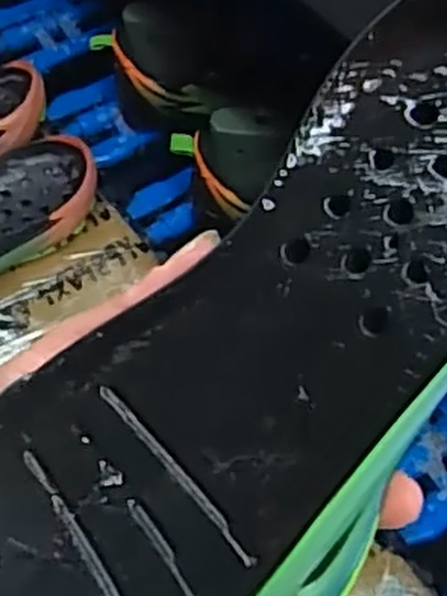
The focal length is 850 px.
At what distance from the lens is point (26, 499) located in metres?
0.262

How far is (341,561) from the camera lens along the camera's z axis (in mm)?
224

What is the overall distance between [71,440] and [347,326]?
0.093 meters

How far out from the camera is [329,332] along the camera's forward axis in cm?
23.4

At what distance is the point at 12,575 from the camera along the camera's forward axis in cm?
25.4

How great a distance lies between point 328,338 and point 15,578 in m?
0.114

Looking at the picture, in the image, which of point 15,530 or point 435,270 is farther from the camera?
point 15,530

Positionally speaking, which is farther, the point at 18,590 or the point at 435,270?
the point at 18,590

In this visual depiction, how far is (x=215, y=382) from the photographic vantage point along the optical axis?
0.247m

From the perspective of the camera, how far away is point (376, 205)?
237 mm

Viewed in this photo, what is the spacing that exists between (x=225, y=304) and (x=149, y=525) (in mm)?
66

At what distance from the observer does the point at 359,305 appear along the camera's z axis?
23.2 centimetres

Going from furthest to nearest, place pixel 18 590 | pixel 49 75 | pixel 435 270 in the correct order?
pixel 49 75, pixel 18 590, pixel 435 270

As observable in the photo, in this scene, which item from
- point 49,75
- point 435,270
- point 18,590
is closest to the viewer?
point 435,270

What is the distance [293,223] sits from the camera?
245 millimetres

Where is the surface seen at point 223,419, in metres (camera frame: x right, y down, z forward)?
(0.000, 0.033, 0.245)

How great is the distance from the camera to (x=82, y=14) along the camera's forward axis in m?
0.866

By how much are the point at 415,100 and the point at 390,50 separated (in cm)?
1.6

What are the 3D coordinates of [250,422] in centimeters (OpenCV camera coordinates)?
(0.8, 3.4, 24.2)

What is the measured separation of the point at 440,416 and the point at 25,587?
0.489 meters

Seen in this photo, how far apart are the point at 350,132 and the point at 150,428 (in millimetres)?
105

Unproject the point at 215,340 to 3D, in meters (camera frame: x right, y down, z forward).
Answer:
(-0.002, 0.011, 0.248)
